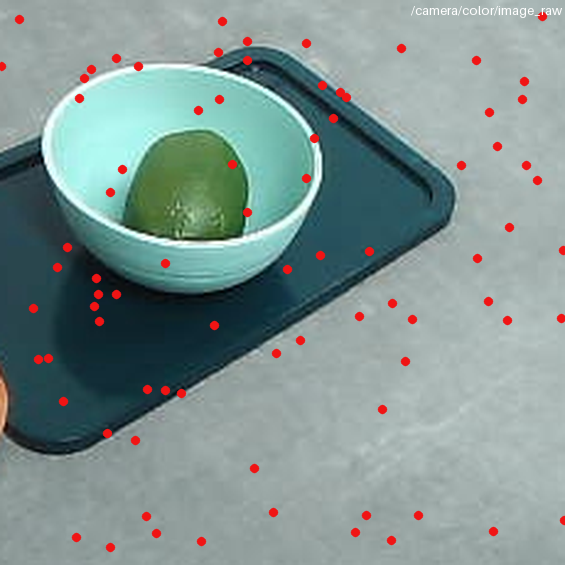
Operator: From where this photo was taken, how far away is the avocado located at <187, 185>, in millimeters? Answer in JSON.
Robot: {"value_mm": 502}
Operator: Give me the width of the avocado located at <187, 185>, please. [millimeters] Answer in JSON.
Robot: {"value_mm": 52}
